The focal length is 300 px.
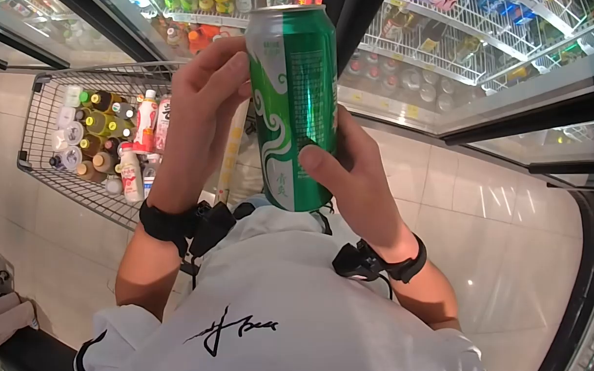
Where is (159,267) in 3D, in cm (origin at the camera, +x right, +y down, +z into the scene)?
(-15.7, 9.9, 31.6)

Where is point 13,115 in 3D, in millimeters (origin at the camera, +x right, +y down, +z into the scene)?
(-1845, -446, 1263)

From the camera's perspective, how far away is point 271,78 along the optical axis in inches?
7.48

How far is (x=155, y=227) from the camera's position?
10.79 inches

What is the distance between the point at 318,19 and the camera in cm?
18.2

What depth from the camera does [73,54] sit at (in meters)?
1.060

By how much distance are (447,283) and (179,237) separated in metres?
0.339

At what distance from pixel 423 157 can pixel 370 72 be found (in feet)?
2.192

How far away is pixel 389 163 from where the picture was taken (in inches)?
60.54

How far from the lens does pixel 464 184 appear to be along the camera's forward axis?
1.574 meters

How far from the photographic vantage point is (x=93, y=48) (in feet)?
3.444

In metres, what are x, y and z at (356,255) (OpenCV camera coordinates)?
(0.066, 0.077, 0.320)

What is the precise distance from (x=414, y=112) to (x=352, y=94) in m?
0.279

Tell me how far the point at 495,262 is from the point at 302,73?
2.069m

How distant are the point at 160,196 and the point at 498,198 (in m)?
3.471

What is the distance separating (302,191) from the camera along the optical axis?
0.259 metres

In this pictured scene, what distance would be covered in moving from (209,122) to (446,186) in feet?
5.305

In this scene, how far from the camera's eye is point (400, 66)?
1.089 meters
